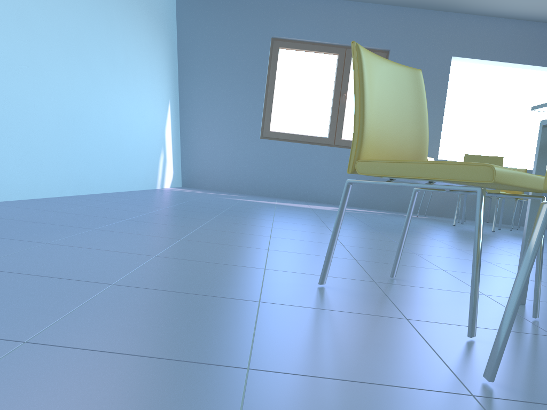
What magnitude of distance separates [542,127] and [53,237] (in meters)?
1.60

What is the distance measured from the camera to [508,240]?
3.64 m

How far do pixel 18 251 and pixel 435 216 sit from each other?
5305mm

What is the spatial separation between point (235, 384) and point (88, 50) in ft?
10.00

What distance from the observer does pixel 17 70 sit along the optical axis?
2450 millimetres

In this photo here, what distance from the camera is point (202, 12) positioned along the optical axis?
19.1 ft

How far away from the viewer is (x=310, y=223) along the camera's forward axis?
315cm

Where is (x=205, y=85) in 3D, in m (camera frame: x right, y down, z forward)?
(-0.85, -1.49, 5.88)

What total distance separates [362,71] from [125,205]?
205 cm

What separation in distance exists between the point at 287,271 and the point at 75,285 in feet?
2.17

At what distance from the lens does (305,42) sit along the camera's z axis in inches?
232

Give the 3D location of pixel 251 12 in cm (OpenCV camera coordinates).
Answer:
(-27, -236, 582)

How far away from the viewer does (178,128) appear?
5.83 meters

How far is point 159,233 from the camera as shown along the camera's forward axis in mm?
2009

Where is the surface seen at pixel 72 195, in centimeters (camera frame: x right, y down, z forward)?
(-135, -6, 320)

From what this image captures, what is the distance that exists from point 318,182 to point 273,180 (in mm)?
564

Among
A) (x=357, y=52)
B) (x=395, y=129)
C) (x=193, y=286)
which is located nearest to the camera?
(x=193, y=286)

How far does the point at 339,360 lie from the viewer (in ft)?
2.69

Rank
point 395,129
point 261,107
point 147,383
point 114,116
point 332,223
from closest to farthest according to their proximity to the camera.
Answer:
point 147,383
point 395,129
point 332,223
point 114,116
point 261,107

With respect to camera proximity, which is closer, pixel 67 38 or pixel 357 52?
pixel 357 52

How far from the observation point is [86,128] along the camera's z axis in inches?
129

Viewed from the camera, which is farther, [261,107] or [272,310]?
[261,107]

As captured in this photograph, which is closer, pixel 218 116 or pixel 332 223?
pixel 332 223
